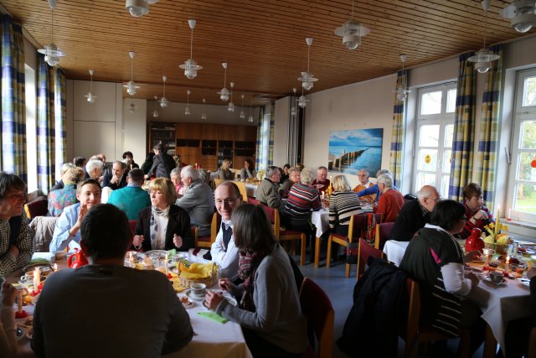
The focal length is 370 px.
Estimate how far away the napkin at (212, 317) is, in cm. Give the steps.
Opposite edges: (199, 312), (227, 322)
True size ≈ 15.0 cm
Size in the image = √((227 - 199)² + (322 - 312)²) = 30 px
Distance from the camera = focal length · true size / size in the image = 370 · 15.0 / 30 = 185.0 cm
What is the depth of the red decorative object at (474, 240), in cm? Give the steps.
Opposite edges: (474, 227), (474, 251)
True size ≈ 20.5 cm
Size in the image = 251 - 227 = 24 px
Distance from the camera = focal length · true size / size in the image = 370 · 20.5 / 24 = 316.0 cm
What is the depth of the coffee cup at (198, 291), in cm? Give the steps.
Opposite edges: (189, 290), (206, 290)
True size ≈ 9.3 cm
Size in the image = 206 - 189 = 17 px
Distance from the camera = focal length · true size / size in the image = 370 · 9.3 / 17 = 202.4 cm
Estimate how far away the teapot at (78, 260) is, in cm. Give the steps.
Opposite edges: (68, 266), (86, 257)
True size ≈ 11.5 cm
Size in the image = √((86 - 68)² + (266 - 257)²) = 20 px
Distance from the camera = focal length · true size / size in the image = 370 · 11.5 / 20 = 212.8 cm
